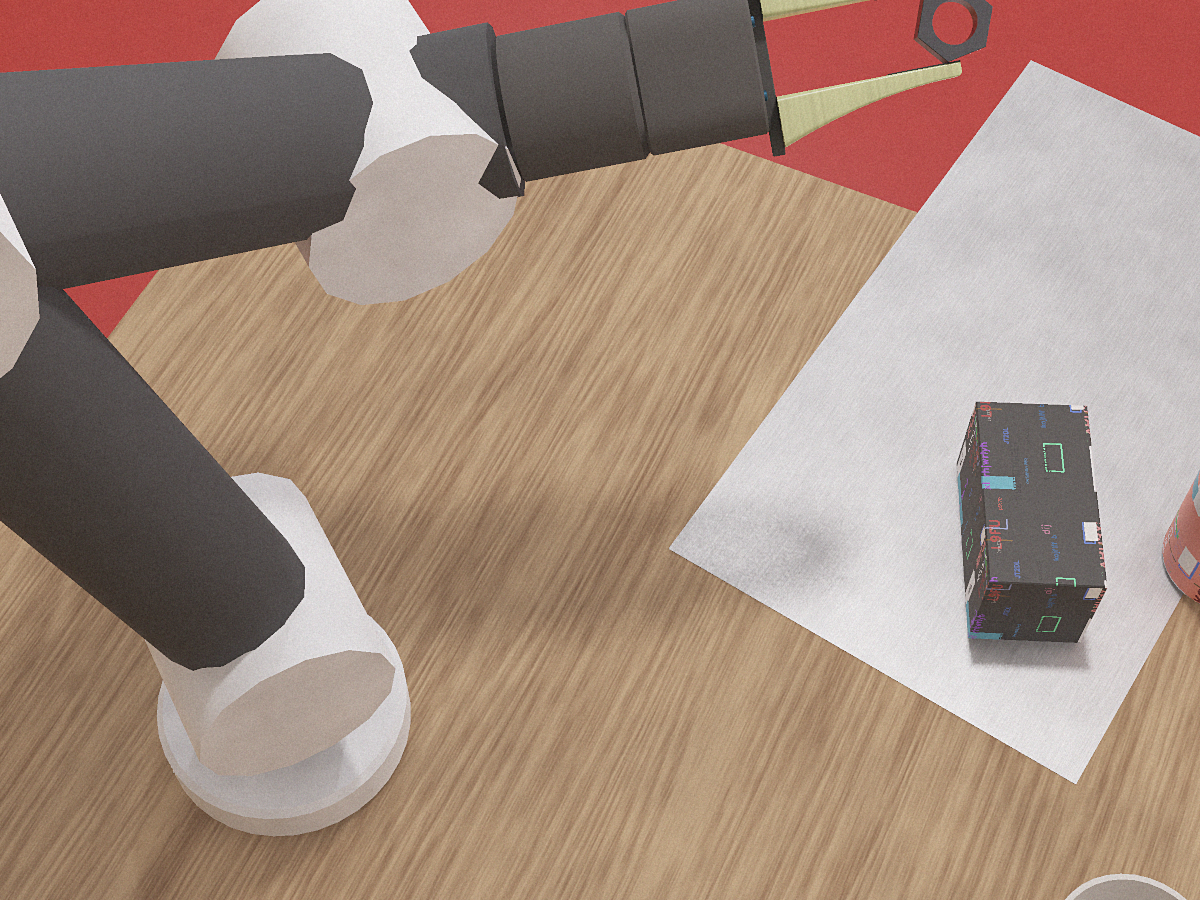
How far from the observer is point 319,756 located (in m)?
1.030

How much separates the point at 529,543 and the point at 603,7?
1692mm

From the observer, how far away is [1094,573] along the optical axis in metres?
1.048

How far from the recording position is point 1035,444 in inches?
43.10

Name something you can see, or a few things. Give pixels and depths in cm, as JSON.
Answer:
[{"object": "box", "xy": [1030, 523], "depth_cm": 106.6}]

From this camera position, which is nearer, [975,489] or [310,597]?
[310,597]

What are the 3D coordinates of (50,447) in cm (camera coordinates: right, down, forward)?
(-21.2, -0.1, 70.6)

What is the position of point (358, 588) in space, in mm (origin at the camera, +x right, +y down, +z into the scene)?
(-149, 85, 1126)

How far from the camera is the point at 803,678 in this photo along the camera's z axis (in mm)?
1094

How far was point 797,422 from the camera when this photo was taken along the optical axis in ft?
3.904

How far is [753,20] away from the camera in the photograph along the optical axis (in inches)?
33.09

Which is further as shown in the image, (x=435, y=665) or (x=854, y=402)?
(x=854, y=402)

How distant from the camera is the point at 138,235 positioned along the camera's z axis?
0.700 metres

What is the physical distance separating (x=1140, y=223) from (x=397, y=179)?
0.653 m

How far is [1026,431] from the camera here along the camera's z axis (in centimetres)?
110.0

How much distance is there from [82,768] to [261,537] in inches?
10.74

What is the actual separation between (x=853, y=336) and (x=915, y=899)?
386 millimetres

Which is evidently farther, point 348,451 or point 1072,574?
point 348,451
